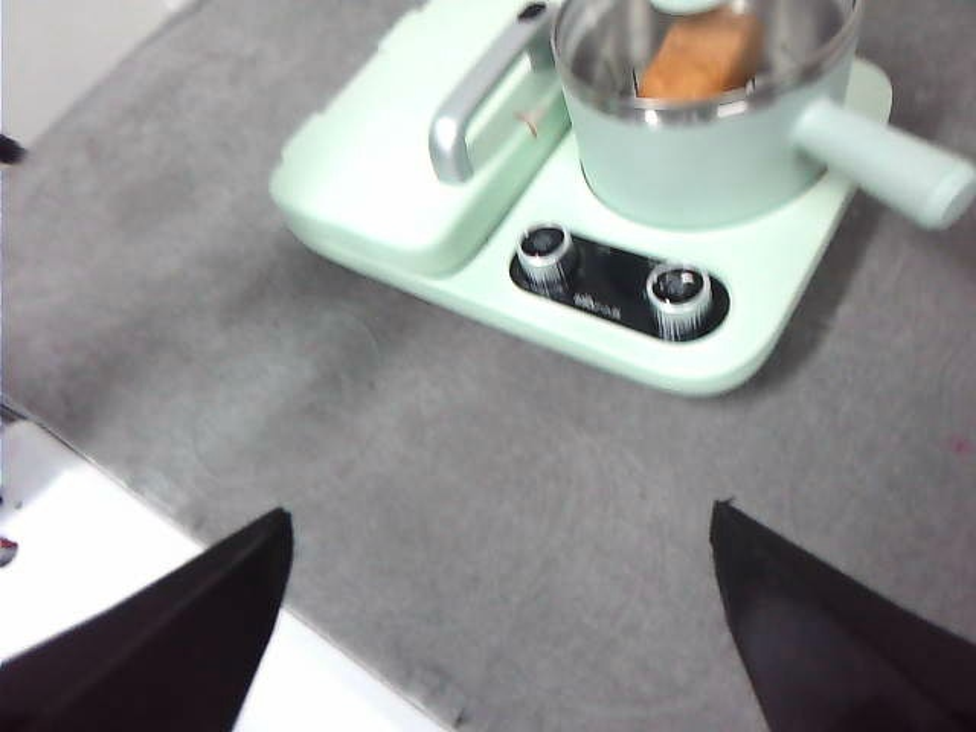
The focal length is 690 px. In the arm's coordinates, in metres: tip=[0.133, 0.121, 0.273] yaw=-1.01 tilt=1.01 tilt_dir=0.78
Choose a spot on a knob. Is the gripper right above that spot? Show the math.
Knob: at (679, 288)
Spot straight below the gripper: (673, 725)
Offset right in the picture ≈ 0.039 m
Offset up in the picture ≈ 0.193 m
Picture right, in the arm's axes = (cos(yaw), sin(yaw)) = (cos(-1.01), sin(-1.01)) = (0.532, -0.847)
Picture up, in the arm's axes = (-sin(yaw), cos(yaw)) = (0.847, 0.532)
Move = offset right × picture right + offset up × picture up = 0.039 × (0.532, -0.847) + 0.193 × (0.847, 0.532) = (0.184, 0.070) m
Target = tip + move = (0.133, 0.121) + (0.184, 0.070) = (0.317, 0.191) m
Length of the move = √(0.184² + 0.070²) = 0.197 m
Lined up (within 0.02 m)? 0.197 ≥ 0.02, so no
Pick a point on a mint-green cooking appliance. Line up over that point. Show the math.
Mint-green cooking appliance: at (435, 179)
Spot straight below the gripper: (673, 725)
Offset right in the picture ≈ -0.096 m
Offset up in the picture ≈ 0.298 m
Picture right, in the arm's axes = (cos(yaw), sin(yaw)) = (cos(-1.01), sin(-1.01)) = (0.532, -0.847)
Picture up, in the arm's axes = (-sin(yaw), cos(yaw)) = (0.847, 0.532)
Move = offset right × picture right + offset up × picture up = -0.096 × (0.532, -0.847) + 0.298 × (0.847, 0.532) = (0.201, 0.240) m
Target = tip + move = (0.133, 0.121) + (0.201, 0.240) = (0.334, 0.361) m
Length of the move = √(0.201² + 0.240²) = 0.313 m
Lined up to begin with (within 0.02 m)? 0.313 ≥ 0.02, so no
